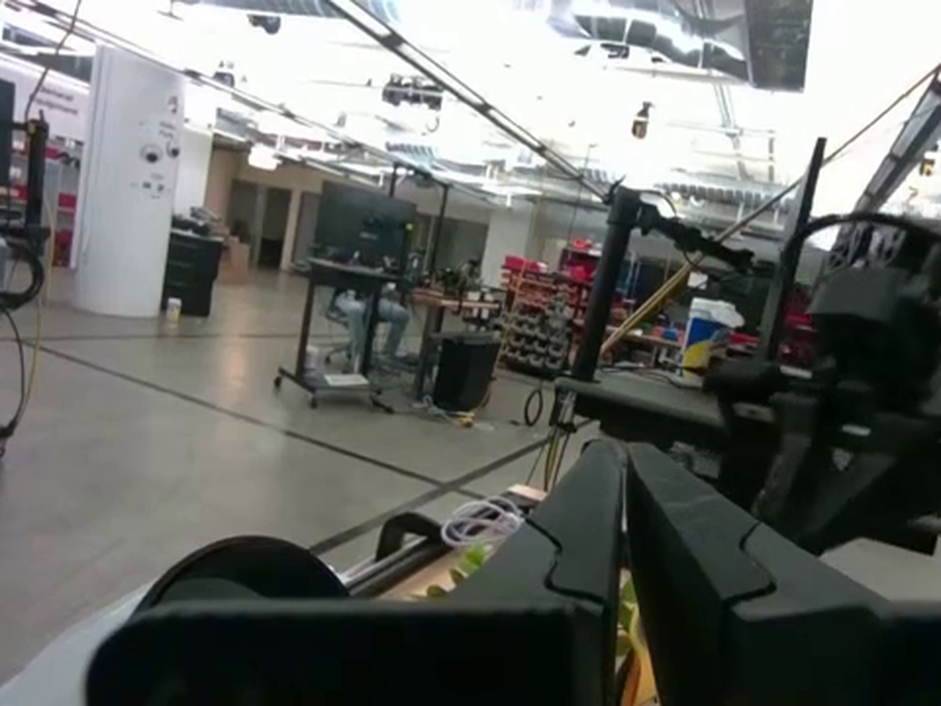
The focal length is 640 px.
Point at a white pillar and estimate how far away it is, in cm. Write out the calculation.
Location: (130, 187)
Endpoints: (115, 314), (142, 58)
Apparent size = √((142 − 115)² + (314 − 58)²) = 257 px
Actual size ≈ 166.6 cm
Depth = focal length × actual size / apparent size = 640 × 166.6 / 257 = 414.9 cm
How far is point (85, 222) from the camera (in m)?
4.028
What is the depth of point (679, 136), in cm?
485.8
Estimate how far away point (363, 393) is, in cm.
365.7
